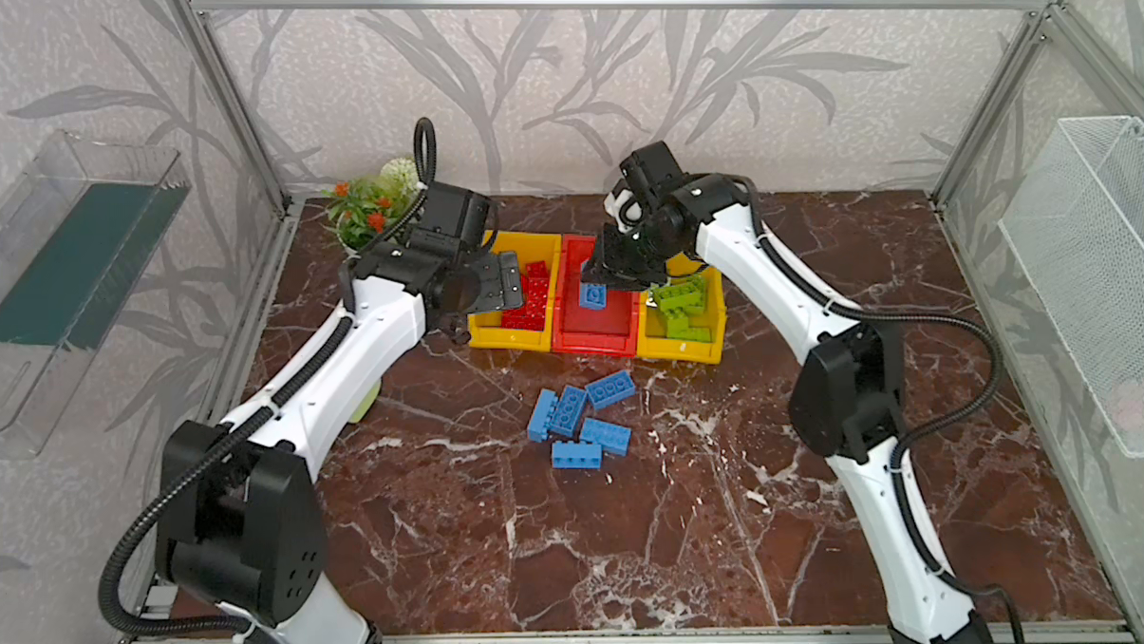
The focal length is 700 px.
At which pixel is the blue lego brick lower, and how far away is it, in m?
(576, 454), 0.906 m
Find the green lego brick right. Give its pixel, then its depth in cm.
(682, 328), 102.8 cm
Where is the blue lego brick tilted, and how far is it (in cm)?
(563, 417), 94.4 cm
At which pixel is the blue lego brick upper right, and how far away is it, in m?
(608, 391), 0.966 m
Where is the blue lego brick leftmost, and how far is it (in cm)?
(546, 398), 95.2 cm
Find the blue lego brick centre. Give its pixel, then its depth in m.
(614, 438), 0.932 m
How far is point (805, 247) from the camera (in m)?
1.169
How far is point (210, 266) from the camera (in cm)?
107.6
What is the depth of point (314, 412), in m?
0.483
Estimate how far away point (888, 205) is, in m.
1.225
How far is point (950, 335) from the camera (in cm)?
104.8
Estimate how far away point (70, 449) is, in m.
0.780
